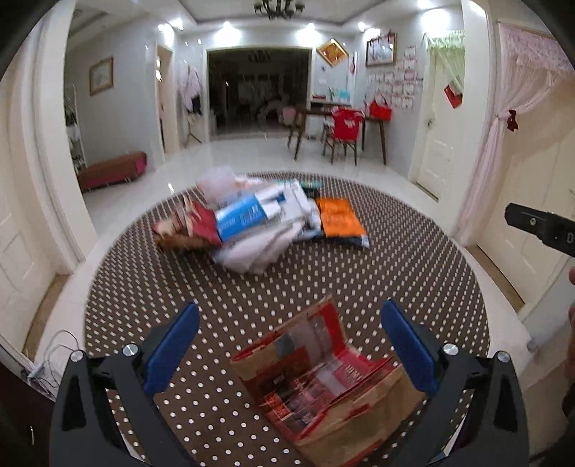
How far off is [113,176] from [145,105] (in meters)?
1.143

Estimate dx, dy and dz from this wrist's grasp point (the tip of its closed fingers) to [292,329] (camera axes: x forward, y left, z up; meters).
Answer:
(0.020, -0.002, -0.029)

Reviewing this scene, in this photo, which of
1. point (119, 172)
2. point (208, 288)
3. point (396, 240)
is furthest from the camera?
point (119, 172)

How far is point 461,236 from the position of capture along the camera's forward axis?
156.3 cm

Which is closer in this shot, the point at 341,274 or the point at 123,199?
the point at 341,274

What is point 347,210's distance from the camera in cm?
34.0

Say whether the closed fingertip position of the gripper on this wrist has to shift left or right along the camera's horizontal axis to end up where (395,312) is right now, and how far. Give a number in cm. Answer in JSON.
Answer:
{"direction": "right", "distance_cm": 5.1}

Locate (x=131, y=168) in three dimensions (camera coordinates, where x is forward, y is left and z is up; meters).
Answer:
(2.418, 2.220, 1.015)

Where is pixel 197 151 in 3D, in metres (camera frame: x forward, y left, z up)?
(3.662, 1.737, 1.675)

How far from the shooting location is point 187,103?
11.475ft

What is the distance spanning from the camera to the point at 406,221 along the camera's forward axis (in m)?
0.357

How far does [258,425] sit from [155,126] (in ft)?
12.416

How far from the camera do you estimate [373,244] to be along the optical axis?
0.301m

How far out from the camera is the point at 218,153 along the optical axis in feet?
11.185

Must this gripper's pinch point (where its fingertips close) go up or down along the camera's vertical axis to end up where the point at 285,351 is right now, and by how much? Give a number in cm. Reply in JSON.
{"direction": "down", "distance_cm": 4.5}

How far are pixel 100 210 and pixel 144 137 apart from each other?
1.348m

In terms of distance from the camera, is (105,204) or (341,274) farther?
(105,204)

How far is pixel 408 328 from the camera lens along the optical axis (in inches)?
3.22

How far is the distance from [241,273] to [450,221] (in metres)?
2.048

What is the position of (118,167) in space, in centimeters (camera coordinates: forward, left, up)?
(235.4, 244.9, 104.6)

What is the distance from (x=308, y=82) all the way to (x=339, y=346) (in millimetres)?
5200

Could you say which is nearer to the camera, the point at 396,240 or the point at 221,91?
the point at 396,240

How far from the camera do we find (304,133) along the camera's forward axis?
444.7 cm

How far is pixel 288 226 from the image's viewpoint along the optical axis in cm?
25.1

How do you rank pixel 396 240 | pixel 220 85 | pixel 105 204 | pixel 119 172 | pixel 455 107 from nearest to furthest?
pixel 396 240 < pixel 455 107 < pixel 105 204 < pixel 119 172 < pixel 220 85

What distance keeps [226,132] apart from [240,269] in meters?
5.312

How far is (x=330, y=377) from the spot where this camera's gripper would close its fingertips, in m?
0.083
